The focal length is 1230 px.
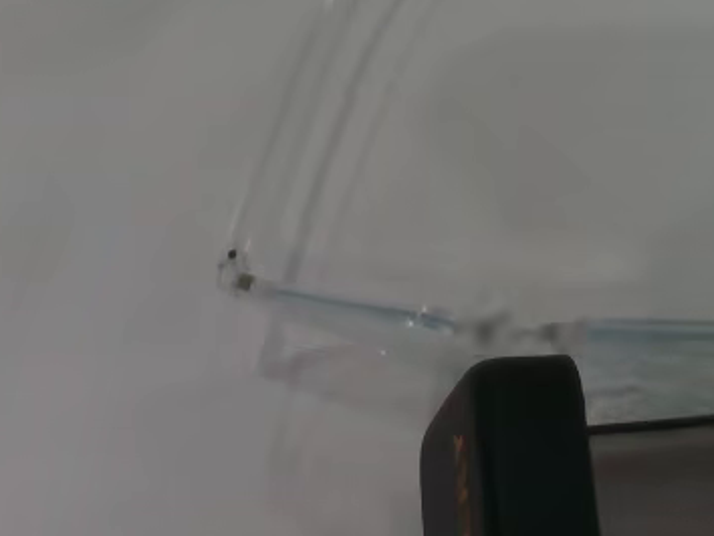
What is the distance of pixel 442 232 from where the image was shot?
0.37 metres

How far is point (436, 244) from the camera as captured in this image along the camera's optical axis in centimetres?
37.2

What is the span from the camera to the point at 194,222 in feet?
1.34

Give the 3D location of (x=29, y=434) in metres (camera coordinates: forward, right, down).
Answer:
(0.412, -0.110, 0.056)

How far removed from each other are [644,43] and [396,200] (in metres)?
0.09

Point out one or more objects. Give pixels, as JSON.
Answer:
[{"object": "glasses", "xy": [422, 311]}]

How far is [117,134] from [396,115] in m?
0.11

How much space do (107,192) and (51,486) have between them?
0.335ft

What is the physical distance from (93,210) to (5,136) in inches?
2.30

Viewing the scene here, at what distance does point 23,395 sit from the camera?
417 millimetres

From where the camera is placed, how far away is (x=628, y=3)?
1.198 feet

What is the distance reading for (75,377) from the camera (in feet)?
1.35

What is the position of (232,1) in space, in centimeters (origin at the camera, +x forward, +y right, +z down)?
(42.4, -4.3, -9.4)

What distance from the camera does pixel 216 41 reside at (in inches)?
16.60

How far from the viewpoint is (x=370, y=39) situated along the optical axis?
1.311 ft
